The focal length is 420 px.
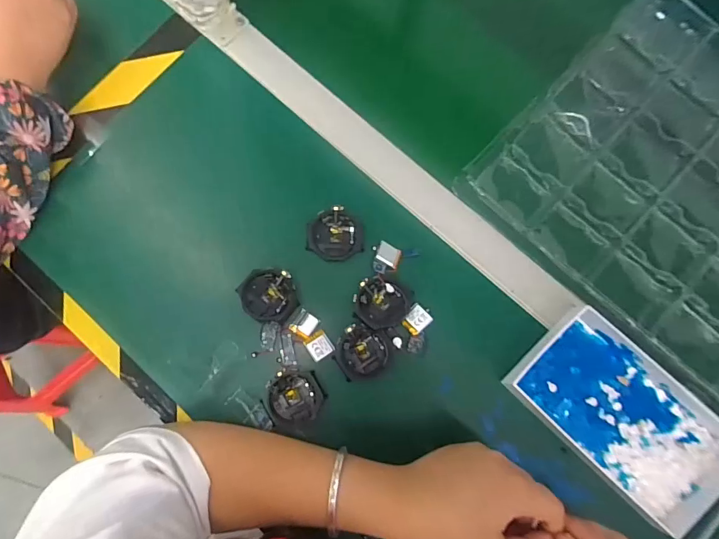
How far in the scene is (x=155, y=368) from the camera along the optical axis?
1.177ft

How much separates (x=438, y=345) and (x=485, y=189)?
16.2 cm

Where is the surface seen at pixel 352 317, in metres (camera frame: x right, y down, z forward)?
(-0.008, 0.045, 0.382)

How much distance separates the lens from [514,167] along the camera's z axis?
0.440 m

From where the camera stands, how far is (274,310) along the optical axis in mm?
375

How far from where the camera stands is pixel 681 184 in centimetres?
45.0

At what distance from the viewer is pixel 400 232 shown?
406mm

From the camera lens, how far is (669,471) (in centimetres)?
37.3

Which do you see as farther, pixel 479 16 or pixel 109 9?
pixel 479 16

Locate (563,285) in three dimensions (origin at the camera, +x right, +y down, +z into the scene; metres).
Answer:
(0.189, 0.017, 0.416)

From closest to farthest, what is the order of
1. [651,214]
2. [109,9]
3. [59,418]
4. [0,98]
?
[0,98], [651,214], [109,9], [59,418]

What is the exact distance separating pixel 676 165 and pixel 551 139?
0.123m

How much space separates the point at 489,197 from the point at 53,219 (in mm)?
420

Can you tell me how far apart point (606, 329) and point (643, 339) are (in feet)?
0.130

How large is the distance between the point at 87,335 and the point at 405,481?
306 millimetres

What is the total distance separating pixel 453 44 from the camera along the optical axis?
29.66 inches

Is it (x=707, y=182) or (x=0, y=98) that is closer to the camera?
(x=0, y=98)

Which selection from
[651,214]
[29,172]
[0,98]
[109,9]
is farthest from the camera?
[109,9]

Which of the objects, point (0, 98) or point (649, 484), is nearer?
point (0, 98)

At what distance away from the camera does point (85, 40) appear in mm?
537

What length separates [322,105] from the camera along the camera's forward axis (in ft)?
1.406

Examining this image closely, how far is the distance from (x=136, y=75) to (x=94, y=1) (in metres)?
0.219

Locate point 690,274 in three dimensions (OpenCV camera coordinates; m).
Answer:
(0.317, 0.008, 0.442)
